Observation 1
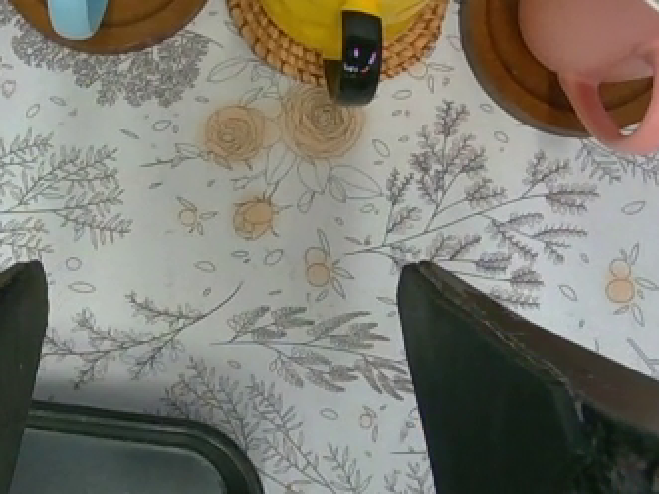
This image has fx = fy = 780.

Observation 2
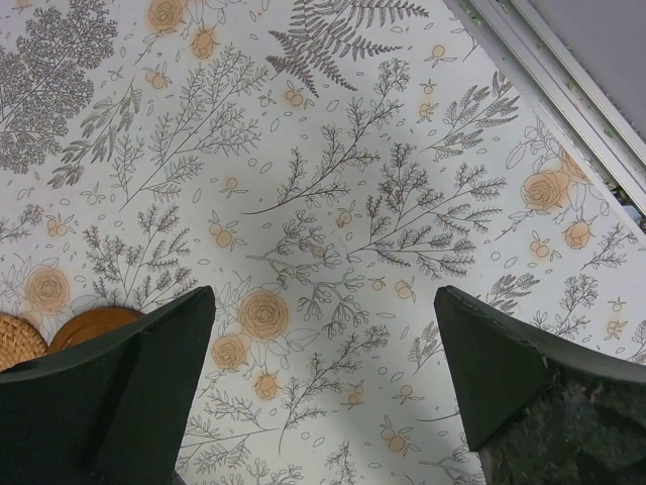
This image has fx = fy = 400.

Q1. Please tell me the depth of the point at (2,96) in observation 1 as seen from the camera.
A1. 0.338 m

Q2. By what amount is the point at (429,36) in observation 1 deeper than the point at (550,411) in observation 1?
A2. 0.278 m

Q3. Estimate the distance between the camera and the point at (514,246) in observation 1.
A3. 0.371 m

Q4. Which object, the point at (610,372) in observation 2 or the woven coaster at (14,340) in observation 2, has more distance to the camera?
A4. the woven coaster at (14,340) in observation 2

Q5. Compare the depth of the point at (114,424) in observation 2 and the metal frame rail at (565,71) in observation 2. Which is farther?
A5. the metal frame rail at (565,71) in observation 2

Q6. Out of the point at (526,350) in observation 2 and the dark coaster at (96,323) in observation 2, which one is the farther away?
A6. the dark coaster at (96,323) in observation 2

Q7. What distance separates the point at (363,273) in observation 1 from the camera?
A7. 0.359 m

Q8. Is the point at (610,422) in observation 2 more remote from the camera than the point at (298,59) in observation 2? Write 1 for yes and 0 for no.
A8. 0

